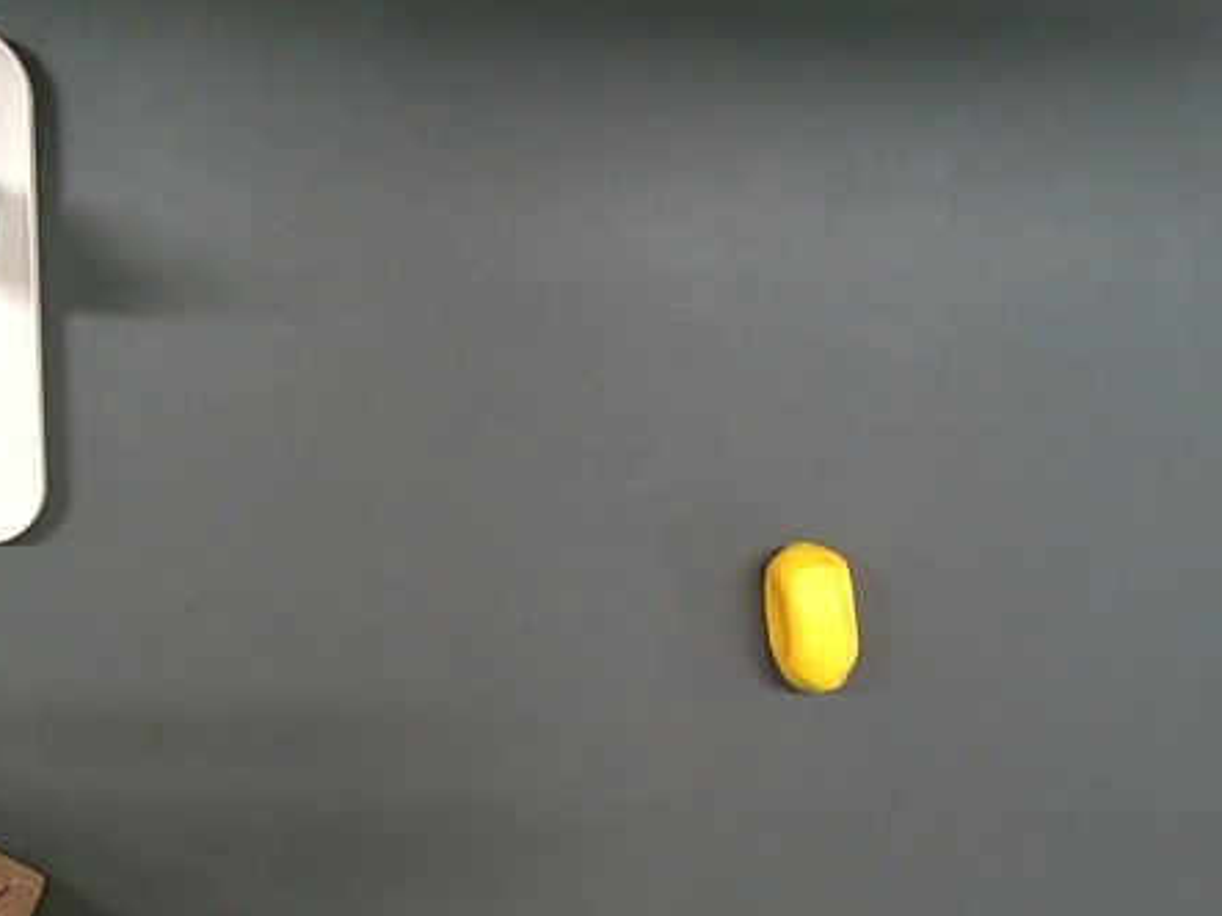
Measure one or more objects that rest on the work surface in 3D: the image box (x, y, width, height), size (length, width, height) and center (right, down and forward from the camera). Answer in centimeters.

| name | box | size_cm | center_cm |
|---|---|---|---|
| yellow object | [764, 541, 97, 152] | [7.9, 4.6, 4.7] | [10.7, 8.6, 57.8] |

